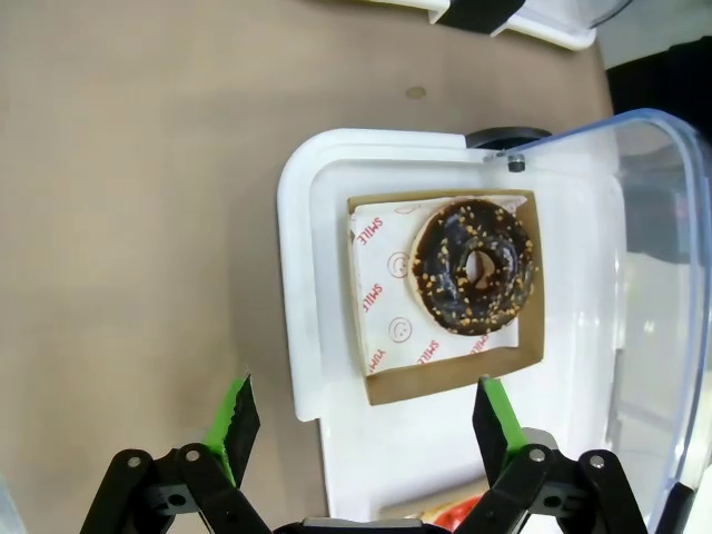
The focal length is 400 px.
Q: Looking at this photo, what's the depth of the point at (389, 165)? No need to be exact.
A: About 254 mm
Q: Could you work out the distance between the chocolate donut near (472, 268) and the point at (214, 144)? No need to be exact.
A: About 189 mm
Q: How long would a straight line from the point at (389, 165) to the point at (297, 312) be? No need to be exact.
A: About 111 mm
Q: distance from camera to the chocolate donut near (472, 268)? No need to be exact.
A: About 263 mm
